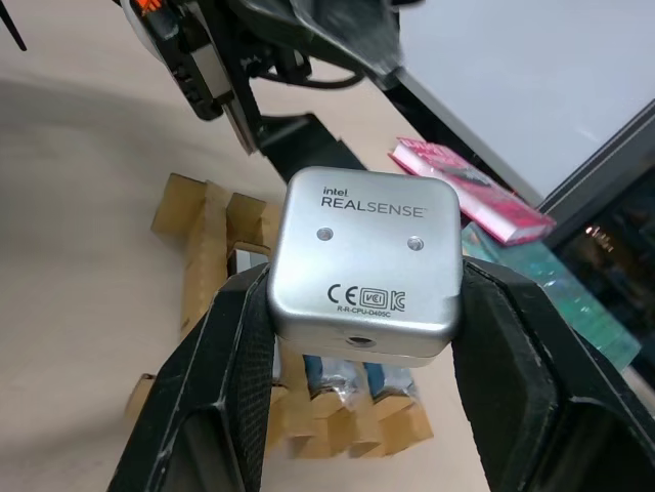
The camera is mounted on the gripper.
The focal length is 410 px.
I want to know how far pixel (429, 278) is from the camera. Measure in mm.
About 90 mm.
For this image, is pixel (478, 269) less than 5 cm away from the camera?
No
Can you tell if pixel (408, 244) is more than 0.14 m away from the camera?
No
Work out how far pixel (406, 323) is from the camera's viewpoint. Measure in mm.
I'd estimate 85 mm.
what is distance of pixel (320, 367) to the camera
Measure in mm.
It's about 225 mm away.
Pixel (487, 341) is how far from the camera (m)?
It's 0.07 m away.
